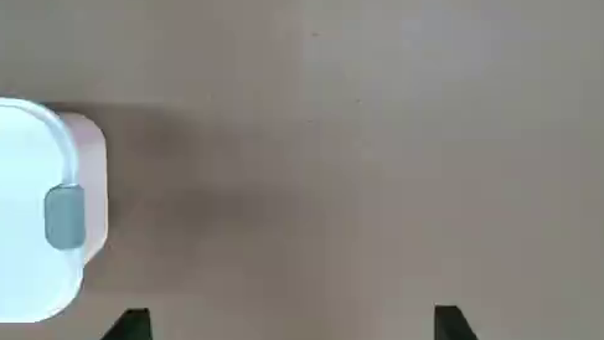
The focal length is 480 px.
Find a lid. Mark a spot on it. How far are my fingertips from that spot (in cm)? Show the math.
Where the fingertips would meet: pixel (297, 309), depth ≈ 15.6 cm
Lid: pixel (4, 194), depth ≈ 49.0 cm
Ahead = object depth - fingertip depth = 49.0 - 15.6 = 33.4 cm
Right of the fingertips ≈ -32.0 cm
Down from the fingertips ≈ 0.0 cm
Straight-line distance = √(ahead² + right² + down²) = √(33.4² + (-32.0)² + 0.0²) = 46.3 cm
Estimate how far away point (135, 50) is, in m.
0.615
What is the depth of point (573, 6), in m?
0.610
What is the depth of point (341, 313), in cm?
65.4
